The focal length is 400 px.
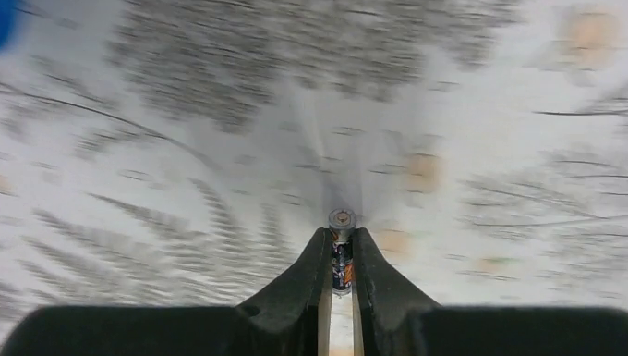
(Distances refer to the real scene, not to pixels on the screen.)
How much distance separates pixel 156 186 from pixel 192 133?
0.03 m

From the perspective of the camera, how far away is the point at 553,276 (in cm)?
15.9

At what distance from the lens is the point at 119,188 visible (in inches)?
6.22

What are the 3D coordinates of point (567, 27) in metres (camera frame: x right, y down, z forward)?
(0.070, -0.042, 0.105)

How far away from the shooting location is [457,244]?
15.5 centimetres

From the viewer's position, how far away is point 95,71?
0.13 metres

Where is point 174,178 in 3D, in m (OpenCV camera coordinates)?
(-0.051, 0.000, 0.152)

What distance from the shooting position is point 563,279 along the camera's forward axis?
0.16 meters

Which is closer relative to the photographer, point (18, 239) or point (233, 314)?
point (233, 314)

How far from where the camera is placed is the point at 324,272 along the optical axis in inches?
4.03

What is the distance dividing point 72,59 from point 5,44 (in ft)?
0.05

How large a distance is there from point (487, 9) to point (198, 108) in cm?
9.2

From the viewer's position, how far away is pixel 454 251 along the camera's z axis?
15.7 cm

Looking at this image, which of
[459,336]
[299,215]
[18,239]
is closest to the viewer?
[459,336]

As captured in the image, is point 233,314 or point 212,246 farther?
point 212,246

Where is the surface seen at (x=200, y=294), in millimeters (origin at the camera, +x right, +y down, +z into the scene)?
(-53, 55, 190)

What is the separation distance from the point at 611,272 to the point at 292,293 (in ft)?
0.48

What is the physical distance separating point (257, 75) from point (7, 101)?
87mm

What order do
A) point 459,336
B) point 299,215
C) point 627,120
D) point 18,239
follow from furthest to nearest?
point 18,239, point 299,215, point 627,120, point 459,336

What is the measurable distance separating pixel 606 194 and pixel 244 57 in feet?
0.43

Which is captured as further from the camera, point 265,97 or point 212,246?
point 212,246

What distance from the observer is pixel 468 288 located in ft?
0.55

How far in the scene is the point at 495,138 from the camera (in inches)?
4.99
